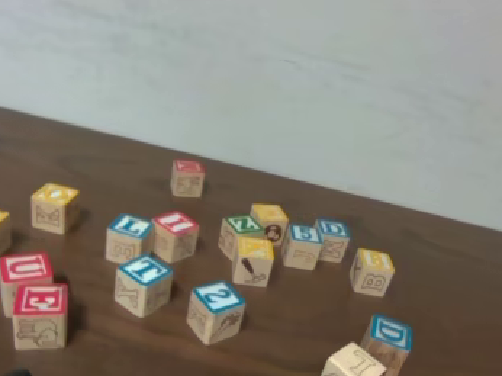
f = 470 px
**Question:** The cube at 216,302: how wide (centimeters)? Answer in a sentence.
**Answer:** To grasp the cube at 216,302, the gripper must open about 4.6 centimeters.

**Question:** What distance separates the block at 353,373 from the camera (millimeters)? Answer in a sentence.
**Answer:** The block at 353,373 lies at roughly 306 millimeters from the camera.

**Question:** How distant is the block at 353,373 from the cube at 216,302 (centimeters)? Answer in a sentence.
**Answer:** From the cube at 216,302 to the block at 353,373 it is 10.5 centimeters.

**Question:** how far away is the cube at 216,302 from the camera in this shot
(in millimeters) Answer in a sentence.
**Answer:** The cube at 216,302 has a depth from the camera of 333 millimeters.

